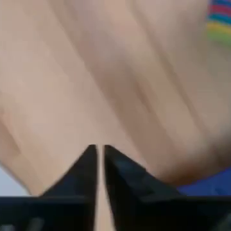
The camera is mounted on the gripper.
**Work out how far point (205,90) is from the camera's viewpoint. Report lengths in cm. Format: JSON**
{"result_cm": 14.8}

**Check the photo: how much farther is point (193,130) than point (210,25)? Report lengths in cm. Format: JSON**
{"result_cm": 2.4}

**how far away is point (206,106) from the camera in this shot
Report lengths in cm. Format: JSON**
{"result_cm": 15.1}

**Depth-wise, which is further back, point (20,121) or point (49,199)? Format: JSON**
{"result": "point (20,121)"}

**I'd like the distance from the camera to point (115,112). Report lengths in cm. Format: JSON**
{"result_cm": 16.7}

